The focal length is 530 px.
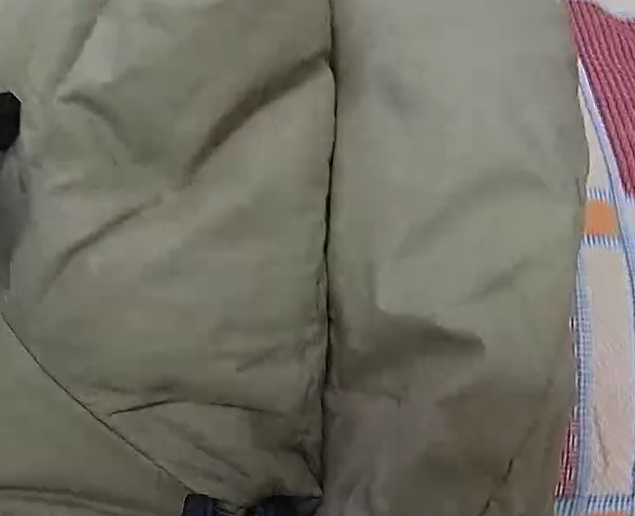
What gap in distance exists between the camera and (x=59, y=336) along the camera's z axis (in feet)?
0.322

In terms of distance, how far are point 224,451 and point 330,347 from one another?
2.9 centimetres

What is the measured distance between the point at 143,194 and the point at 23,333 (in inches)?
1.54

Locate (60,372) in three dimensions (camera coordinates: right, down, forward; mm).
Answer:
(-53, 22, 99)

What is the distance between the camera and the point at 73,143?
0.339 feet

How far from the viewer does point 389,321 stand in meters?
0.096

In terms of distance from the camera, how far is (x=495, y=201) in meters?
0.101

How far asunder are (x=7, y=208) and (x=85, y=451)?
0.187 ft

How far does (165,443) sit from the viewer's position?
97mm

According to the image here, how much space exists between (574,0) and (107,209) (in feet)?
1.018

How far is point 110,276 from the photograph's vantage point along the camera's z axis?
0.098 meters

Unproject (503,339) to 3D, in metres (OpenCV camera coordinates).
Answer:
(0.034, 0.013, 0.093)

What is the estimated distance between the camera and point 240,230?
0.103 meters

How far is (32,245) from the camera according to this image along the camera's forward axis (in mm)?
100

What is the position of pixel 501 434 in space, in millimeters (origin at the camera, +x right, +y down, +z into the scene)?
(35, 31, 90)

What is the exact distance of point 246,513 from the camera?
0.325ft

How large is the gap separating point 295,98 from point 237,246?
1.44 inches

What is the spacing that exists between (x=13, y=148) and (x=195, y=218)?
4.8 cm
